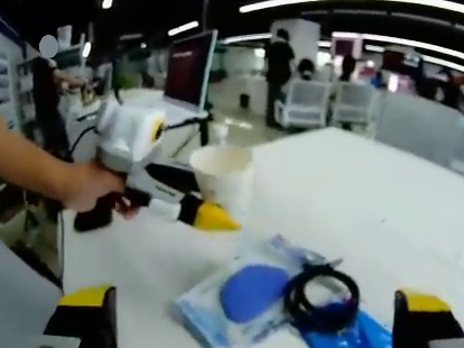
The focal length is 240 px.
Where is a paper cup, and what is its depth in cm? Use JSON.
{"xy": [226, 191], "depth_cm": 23.8}
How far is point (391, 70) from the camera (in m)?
2.61
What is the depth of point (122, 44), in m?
3.98
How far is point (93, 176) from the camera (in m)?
0.22
